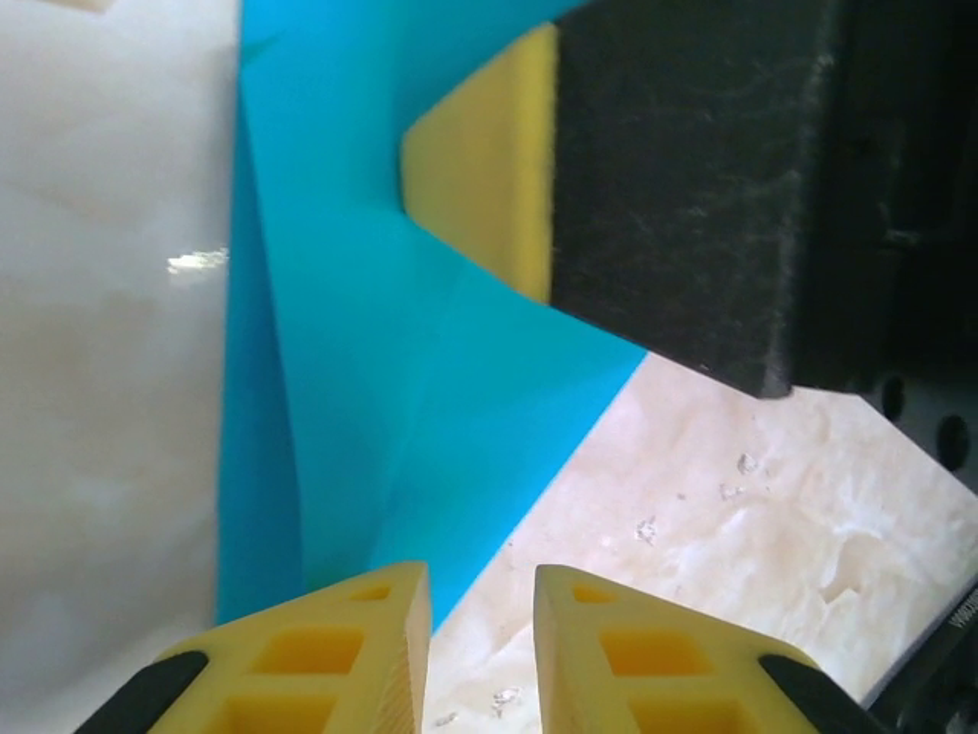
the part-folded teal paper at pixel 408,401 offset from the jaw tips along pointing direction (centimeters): 3
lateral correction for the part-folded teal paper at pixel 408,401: left
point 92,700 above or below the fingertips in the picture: below
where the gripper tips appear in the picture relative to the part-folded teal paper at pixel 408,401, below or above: below
